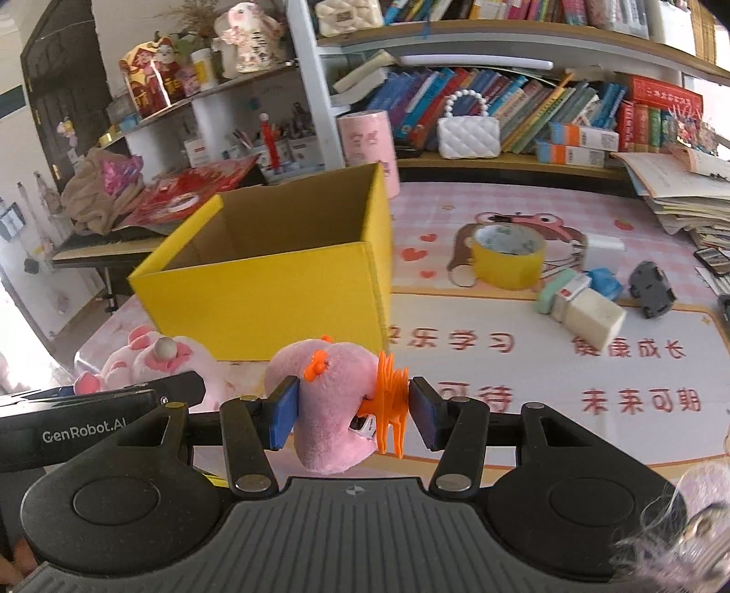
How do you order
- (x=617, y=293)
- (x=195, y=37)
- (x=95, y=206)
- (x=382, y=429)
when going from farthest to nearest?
(x=95, y=206) → (x=195, y=37) → (x=617, y=293) → (x=382, y=429)

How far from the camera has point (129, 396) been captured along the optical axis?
0.120 m

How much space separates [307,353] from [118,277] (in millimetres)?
1961

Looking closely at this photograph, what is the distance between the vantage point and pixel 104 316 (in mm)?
1919

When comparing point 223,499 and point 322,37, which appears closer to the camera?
point 223,499

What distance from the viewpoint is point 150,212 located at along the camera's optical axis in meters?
0.706

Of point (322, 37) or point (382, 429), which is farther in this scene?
point (322, 37)

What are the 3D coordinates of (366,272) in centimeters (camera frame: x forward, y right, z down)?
(24.8, 1.1, -2.3)

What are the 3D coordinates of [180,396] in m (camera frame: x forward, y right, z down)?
(0.154, -0.087, 0.047)

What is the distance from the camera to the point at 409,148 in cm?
66.7

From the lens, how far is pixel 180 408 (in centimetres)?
8.5

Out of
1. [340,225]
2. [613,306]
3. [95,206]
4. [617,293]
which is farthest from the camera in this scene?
[95,206]

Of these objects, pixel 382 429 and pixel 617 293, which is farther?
pixel 617 293

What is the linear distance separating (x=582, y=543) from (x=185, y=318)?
337 mm

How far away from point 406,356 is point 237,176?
63.2 centimetres

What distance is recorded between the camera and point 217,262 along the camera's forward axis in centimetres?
43.8

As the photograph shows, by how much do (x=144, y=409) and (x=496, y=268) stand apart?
1.109 feet

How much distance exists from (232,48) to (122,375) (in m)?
0.691

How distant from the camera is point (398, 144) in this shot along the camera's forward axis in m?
0.684

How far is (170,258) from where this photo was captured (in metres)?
0.341

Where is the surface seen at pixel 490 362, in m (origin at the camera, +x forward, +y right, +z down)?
(0.276, 0.120, 0.051)

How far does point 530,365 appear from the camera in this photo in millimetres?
263

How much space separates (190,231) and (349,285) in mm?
242
